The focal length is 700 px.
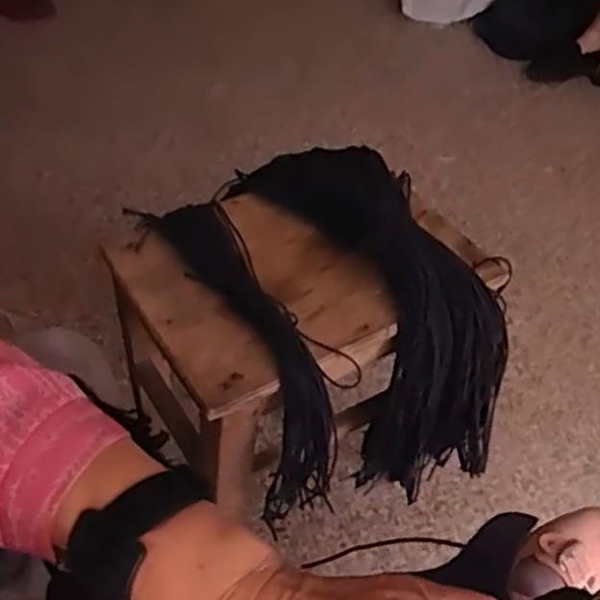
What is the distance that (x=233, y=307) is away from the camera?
0.626m

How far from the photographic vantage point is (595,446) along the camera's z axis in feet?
3.334

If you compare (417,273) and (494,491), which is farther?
(494,491)

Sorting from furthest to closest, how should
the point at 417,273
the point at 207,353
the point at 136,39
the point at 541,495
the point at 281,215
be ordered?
the point at 136,39 → the point at 541,495 → the point at 281,215 → the point at 417,273 → the point at 207,353

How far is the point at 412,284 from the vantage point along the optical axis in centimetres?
63.0

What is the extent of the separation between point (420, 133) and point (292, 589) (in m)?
1.252

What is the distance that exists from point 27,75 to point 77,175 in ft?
0.738

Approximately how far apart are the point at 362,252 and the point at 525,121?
1.049 meters

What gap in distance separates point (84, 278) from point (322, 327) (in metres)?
0.646

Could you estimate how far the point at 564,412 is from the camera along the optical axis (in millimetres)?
1053

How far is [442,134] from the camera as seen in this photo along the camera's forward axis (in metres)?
1.440

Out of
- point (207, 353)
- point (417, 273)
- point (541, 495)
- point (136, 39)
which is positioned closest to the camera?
point (207, 353)

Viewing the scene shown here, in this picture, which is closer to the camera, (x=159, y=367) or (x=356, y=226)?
(x=356, y=226)

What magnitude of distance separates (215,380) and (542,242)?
3.118ft

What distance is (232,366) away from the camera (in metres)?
0.570

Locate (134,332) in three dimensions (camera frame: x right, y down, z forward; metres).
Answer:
(-0.166, 0.034, 0.699)

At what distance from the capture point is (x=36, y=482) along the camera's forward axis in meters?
0.293

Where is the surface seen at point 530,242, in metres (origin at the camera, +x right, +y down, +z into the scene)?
(0.431, -0.104, 1.330)

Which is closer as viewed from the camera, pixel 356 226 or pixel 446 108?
pixel 356 226

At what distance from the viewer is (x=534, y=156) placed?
1477 mm

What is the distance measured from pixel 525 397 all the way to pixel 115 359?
0.618 m

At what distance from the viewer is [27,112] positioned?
1.393 meters

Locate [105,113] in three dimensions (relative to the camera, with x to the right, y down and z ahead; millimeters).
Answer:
(-378, -357, 1385)
